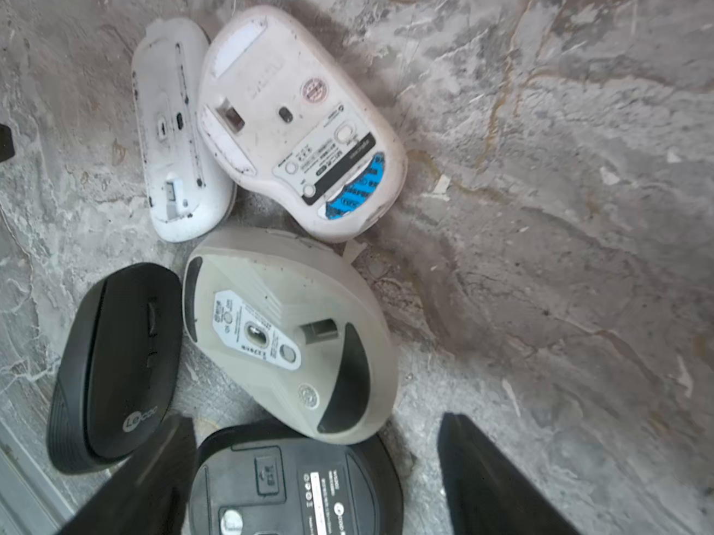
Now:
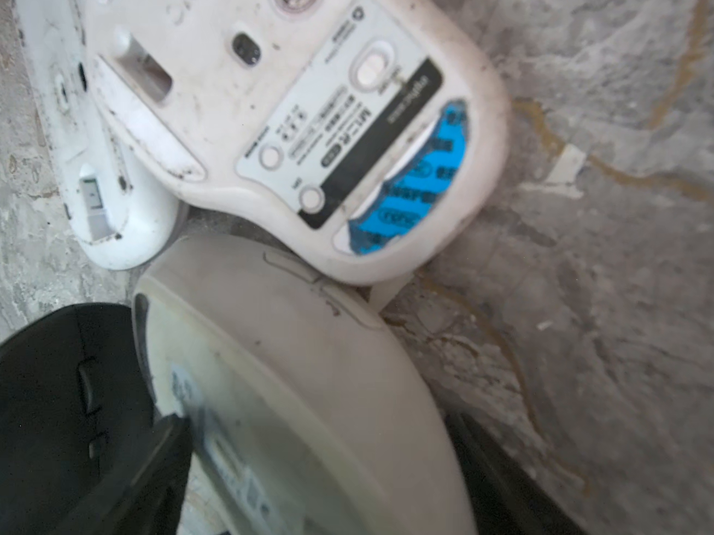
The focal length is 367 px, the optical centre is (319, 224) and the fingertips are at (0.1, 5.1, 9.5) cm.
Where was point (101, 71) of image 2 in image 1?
[206, 113]
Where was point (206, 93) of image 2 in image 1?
[262, 132]
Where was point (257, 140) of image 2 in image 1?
[285, 158]
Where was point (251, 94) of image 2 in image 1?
[285, 136]
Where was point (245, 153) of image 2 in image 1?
[278, 164]
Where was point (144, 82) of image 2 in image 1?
[227, 122]
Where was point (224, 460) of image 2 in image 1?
[253, 340]
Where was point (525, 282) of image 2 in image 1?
[424, 245]
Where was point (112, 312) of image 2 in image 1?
[168, 273]
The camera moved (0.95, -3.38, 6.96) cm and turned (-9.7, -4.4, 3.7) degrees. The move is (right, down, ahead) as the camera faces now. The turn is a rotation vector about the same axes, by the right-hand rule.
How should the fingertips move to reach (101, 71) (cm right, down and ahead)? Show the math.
Same point in image 1: (206, 113)
Lens distortion: small
Corrected for the turn = (206, 113) rotated by (9.7, 4.4, -3.7) degrees = (221, 51)
Parallax in x = 221 - 101 = 120 px
Pixels from centre = 221 - 319 = -98 px
Depth = (focal length * move right - pixels from centre * move ahead) / parallax = (367 * 0.95 - (-98) * 6.96) / 120 = (348.65 - (-682.08)) / 120 = 1030.73 / 120 = 8.6 cm
Right of the camera: about -5.1 cm
Down from the camera: about -3.3 cm
Offset = (right, down, depth) - fingertips = (-5.1, -3.3, 8.6) - (0.1, 5.1, 9.5) = (-5.2, -8.4, -0.9) cm
Would closing now pinch that exact spot? no
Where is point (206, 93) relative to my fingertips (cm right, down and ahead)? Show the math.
Same point in image 1: (262, 132)
Lens distortion: small
Corrected for the turn = (262, 132) rotated by (9.7, 4.4, -3.7) degrees = (280, 67)
Parallax in x = 280 - 206 = 74 px
Pixels from centre = 280 - 319 = -39 px
Depth = (focal length * move right - pixels from centre * move ahead) / parallax = (367 * 0.95 - (-39) * 6.96) / 74 = (348.65 - (-271.44)) / 74 = 620.09 / 74 = 8.4 cm
Right of the camera: about -2.6 cm
Down from the camera: about -2.8 cm
Offset = (right, down, depth) - fingertips = (-2.6, -2.8, 8.4) - (0.1, 5.1, 9.5) = (-2.7, -7.9, -1.1) cm
Would closing now pinch that exact spot? no
